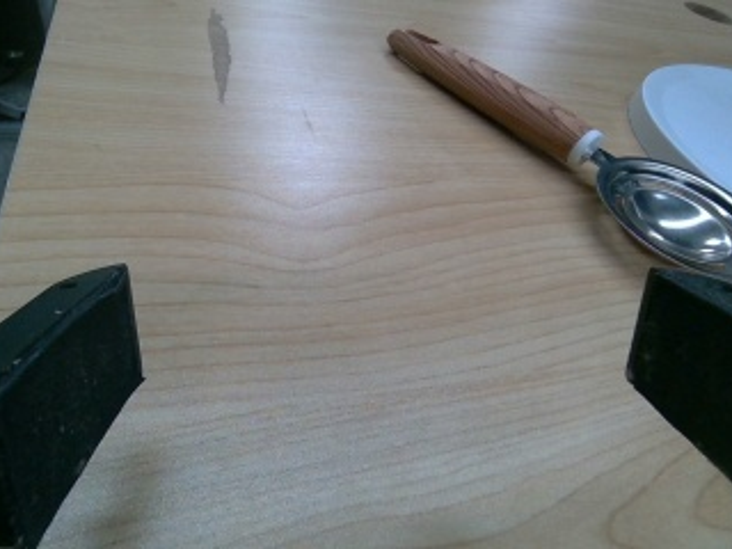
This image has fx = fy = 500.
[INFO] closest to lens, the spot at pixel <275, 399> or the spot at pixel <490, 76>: the spot at pixel <275, 399>
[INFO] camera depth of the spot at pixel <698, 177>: 0.22 metres
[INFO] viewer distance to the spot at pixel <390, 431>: 0.13 metres
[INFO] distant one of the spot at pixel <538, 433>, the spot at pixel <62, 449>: the spot at pixel <538, 433>
